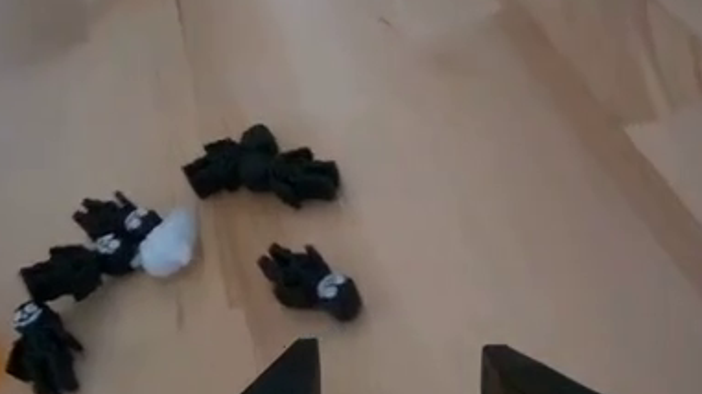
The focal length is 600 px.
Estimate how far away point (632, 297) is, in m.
0.165
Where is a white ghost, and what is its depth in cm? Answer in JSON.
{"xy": [166, 247], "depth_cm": 19.2}
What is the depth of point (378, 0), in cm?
25.7
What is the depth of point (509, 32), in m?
0.232
